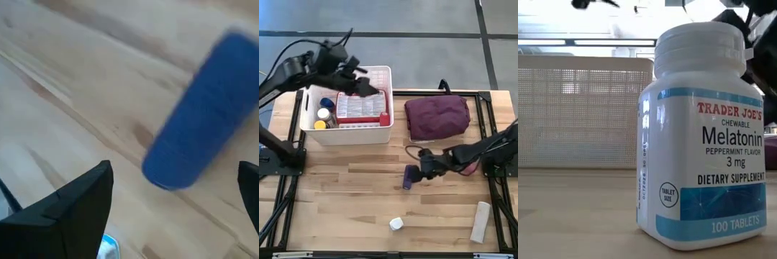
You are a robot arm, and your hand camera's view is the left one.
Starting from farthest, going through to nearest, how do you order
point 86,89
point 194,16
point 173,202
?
1. point 86,89
2. point 173,202
3. point 194,16

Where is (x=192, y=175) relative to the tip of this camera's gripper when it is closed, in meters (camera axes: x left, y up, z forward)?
(-0.017, -0.011, 0.041)

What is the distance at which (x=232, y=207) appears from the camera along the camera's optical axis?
15.9 cm

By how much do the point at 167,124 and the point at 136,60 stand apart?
0.081m

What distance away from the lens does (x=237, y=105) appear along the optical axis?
117 mm

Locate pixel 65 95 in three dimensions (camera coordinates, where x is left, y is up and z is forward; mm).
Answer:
(72, 39, 279)

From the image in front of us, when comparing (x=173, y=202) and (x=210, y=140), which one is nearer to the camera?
(x=210, y=140)

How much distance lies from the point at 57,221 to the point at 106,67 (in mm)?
184

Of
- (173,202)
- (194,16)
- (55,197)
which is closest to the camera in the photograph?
(55,197)

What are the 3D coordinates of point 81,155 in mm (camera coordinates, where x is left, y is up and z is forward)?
(54, -29, 277)

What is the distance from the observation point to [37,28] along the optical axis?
300 mm

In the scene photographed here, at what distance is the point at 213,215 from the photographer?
0.561 ft

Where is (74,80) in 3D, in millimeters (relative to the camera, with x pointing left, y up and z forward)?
(58, 54, 263)

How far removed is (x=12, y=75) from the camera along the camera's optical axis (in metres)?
0.367

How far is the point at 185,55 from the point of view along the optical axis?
16.6cm

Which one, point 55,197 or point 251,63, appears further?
point 251,63

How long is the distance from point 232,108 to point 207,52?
0.055 metres

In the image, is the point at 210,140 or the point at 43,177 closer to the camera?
the point at 210,140

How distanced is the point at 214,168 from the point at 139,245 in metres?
0.124

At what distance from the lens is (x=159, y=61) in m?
0.183

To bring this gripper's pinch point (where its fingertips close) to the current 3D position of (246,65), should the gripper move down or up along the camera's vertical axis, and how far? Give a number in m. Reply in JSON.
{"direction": "up", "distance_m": 0.051}

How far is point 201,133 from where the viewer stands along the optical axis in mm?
130

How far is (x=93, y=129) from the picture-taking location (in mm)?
254

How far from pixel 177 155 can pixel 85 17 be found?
17.3 centimetres

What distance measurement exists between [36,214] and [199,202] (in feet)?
0.471

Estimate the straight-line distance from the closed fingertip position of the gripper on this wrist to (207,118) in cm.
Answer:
3.6

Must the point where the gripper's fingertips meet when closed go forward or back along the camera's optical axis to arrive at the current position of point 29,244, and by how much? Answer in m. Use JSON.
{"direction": "back", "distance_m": 0.057}
